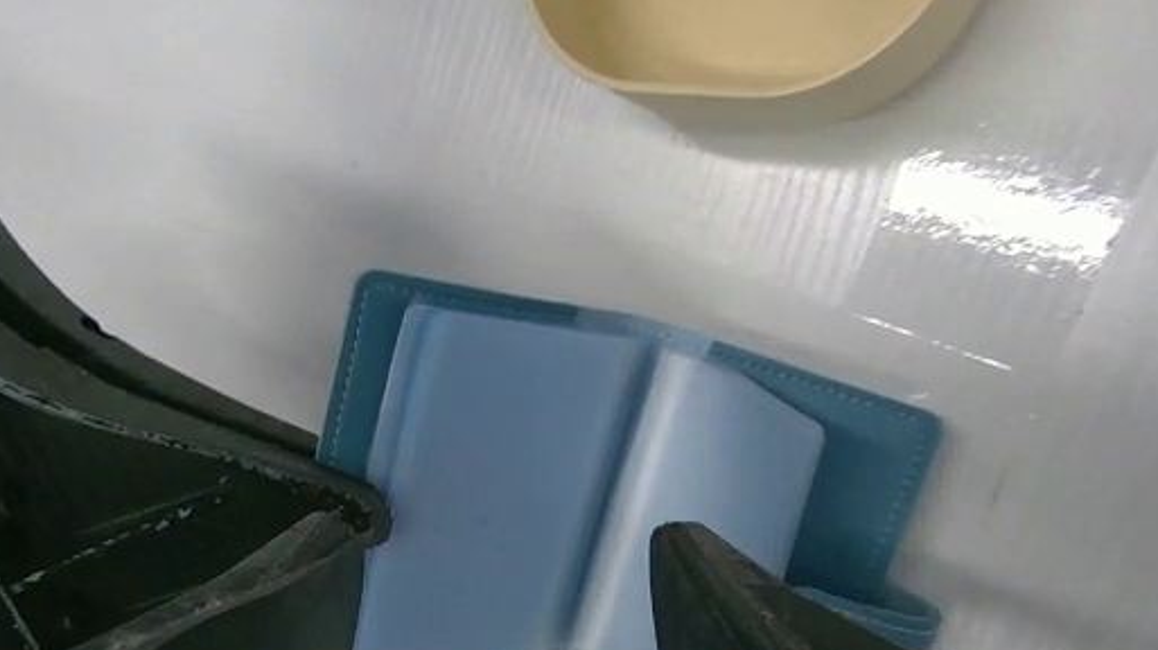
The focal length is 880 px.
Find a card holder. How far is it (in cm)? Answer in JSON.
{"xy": [531, 432], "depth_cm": 21.2}
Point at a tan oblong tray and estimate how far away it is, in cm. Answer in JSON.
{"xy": [806, 1], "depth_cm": 21.4}
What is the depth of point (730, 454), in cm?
21.7
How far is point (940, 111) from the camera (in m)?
0.205
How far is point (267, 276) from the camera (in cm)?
30.9
